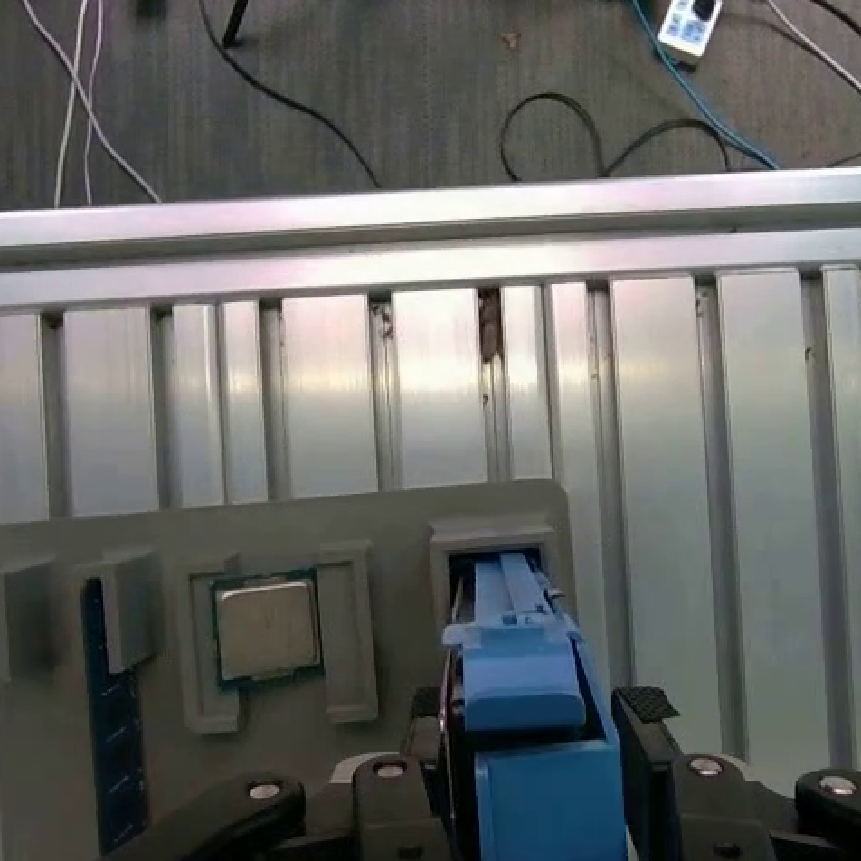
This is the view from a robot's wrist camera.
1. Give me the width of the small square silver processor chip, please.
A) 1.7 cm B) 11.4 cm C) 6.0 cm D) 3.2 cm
D
